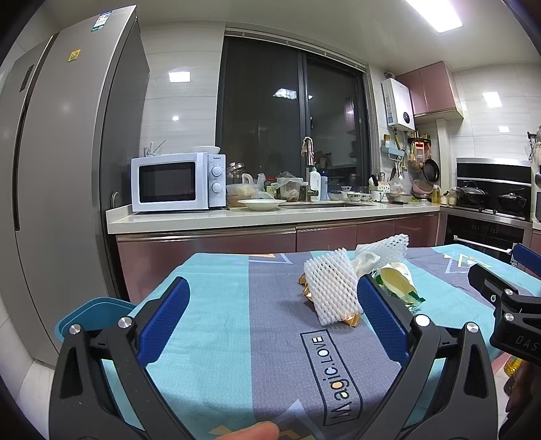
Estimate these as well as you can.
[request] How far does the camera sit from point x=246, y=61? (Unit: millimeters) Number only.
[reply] 1296
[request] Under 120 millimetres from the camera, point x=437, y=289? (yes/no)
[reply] No.
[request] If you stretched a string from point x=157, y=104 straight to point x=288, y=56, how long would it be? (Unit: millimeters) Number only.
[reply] 1172
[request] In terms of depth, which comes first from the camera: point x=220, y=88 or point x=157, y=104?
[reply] point x=157, y=104
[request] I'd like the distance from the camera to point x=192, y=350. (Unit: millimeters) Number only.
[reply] 204
